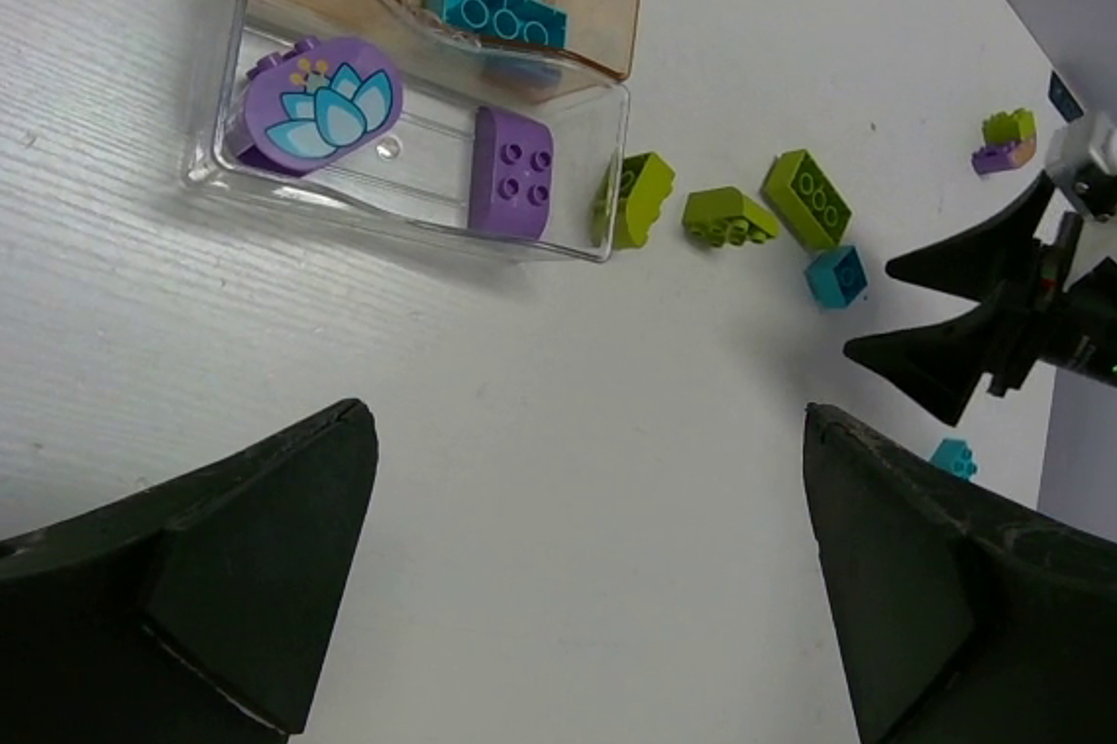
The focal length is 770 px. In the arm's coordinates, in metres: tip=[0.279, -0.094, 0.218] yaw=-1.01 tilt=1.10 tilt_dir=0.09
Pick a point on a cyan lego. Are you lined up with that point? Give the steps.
Cyan lego: at (468, 0)
Where the gripper would land if lowered vertically: (256, 388)
Error right in the image ≈ 0.074 m
Error up in the image ≈ 0.168 m
Image right, in the arm's axes = (cos(yaw), sin(yaw)) = (cos(-1.01), sin(-1.01)) = (0.532, -0.847)
Image up, in the arm's axes = (-sin(yaw), cos(yaw)) = (0.847, 0.532)
Move = error right · image right + error up · image up = 0.074 · (0.532, -0.847) + 0.168 · (0.847, 0.532) = (0.182, 0.027) m
New position = tip + move = (0.279, -0.094) + (0.182, 0.027) = (0.461, -0.067) m
Length of the move = √(0.182² + 0.027²) = 0.184 m
Lined up (within 0.02 m)? 0.184 ≥ 0.02, so no
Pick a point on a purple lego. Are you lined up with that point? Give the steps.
Purple lego: at (513, 159)
Where the gripper would land if lowered vertically: (256, 388)
Error right in the image ≈ 0.098 m
Error up in the image ≈ 0.102 m
Image right, in the arm's axes = (cos(yaw), sin(yaw)) = (cos(-1.01), sin(-1.01)) = (0.532, -0.847)
Image up, in the arm's axes = (-sin(yaw), cos(yaw)) = (0.847, 0.532)
Move = error right · image right + error up · image up = 0.098 · (0.532, -0.847) + 0.102 · (0.847, 0.532) = (0.139, -0.029) m
New position = tip + move = (0.279, -0.094) + (0.139, -0.029) = (0.418, -0.123) m
Length of the move = √(0.139² + (-0.029)²) = 0.142 m
Lined up (within 0.02 m)? 0.142 ≥ 0.02, so no
